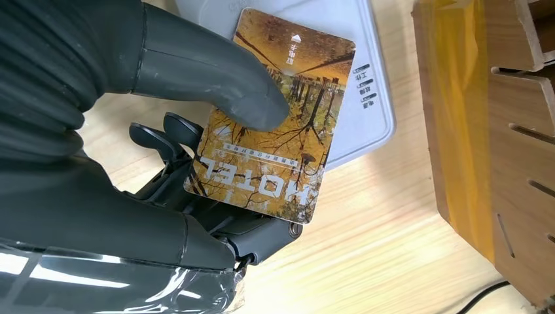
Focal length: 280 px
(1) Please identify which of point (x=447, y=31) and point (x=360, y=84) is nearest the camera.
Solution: Point (x=447, y=31)
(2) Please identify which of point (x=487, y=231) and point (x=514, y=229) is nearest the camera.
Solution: Point (x=514, y=229)
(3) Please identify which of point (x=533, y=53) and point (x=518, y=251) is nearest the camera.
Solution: Point (x=533, y=53)
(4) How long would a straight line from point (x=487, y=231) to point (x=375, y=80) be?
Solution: Approx. 5.1 in
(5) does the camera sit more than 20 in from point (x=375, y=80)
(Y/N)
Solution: N
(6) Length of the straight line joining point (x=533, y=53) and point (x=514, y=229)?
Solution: Approx. 3.9 in
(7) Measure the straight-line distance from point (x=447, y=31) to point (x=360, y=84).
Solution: Approx. 2.4 in
